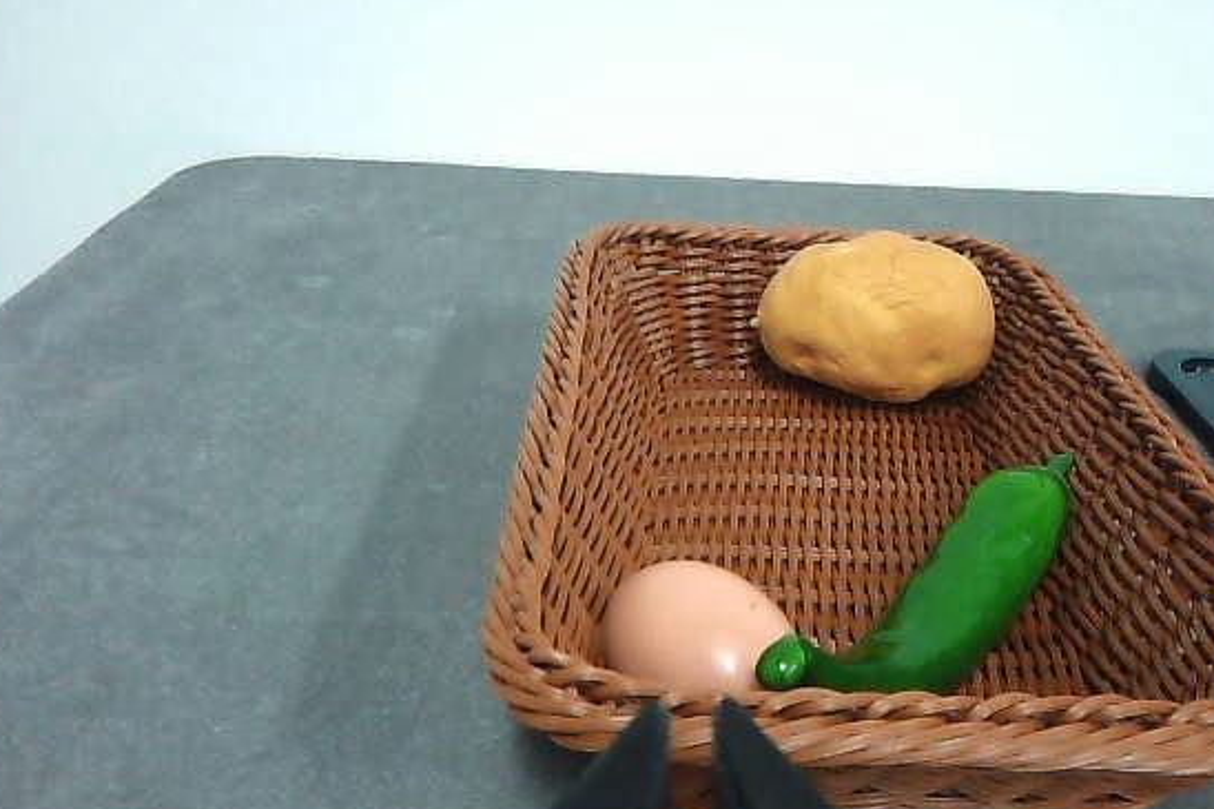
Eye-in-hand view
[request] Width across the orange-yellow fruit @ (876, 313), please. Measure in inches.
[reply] 2.5 in
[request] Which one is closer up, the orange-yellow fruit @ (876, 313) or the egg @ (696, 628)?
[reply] the egg
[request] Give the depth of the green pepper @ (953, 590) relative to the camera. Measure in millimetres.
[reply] 276 mm
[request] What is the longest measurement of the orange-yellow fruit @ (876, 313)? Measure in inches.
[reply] 3.7 in
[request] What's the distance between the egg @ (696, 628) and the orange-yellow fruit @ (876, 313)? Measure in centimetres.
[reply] 18.0 cm
